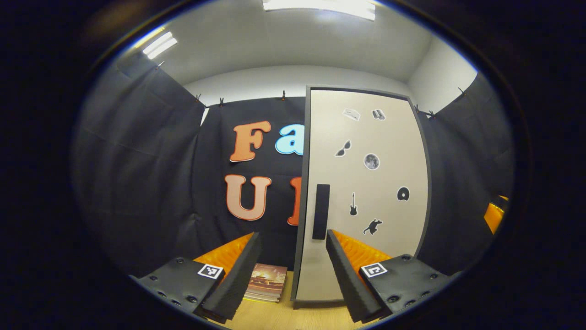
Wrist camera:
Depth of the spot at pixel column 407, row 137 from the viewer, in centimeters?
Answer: Approximately 32.3 centimeters.
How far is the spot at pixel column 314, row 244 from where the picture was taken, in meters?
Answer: Approximately 0.313 meters.
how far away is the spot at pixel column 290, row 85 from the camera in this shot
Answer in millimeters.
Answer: Approximately 1692 millimeters.
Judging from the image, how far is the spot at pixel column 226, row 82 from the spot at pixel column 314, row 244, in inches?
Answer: Approximately 95.6 inches.
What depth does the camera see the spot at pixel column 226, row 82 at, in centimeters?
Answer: Approximately 171.5 centimeters.
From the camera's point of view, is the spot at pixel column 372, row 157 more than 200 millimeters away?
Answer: Yes.
